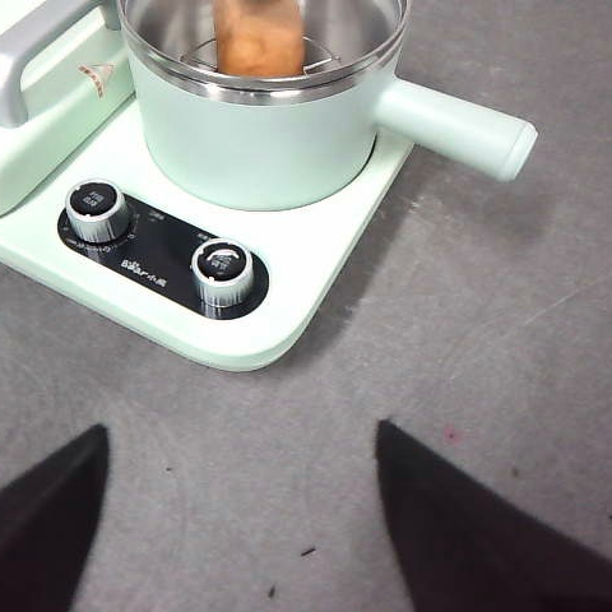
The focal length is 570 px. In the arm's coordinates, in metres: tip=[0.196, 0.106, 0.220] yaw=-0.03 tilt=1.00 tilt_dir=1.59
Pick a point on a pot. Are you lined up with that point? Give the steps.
Pot: pixel (262, 142)
Spot straight below the gripper: (262, 604)
Error right in the image ~ 0.004 m
Error up in the image ~ 0.198 m
Image right, in the arm's axes = (cos(yaw), sin(yaw)) = (cos(-0.03), sin(-0.03)) = (1.000, -0.030)
Image up, in the arm's axes = (-sin(yaw), cos(yaw)) = (0.030, 1.000)
Move = error right * image right + error up * image up = 0.004 * (1.000, -0.030) + 0.198 * (0.030, 1.000) = (0.010, 0.198) m
Target = tip + move = (0.196, 0.106) + (0.010, 0.198) = (0.206, 0.304) m
Distance to move = sqrt(0.010**2 + 0.198**2) = 0.198 m
Lined up (within 0.02 m)? 0.198 >= 0.02, so no
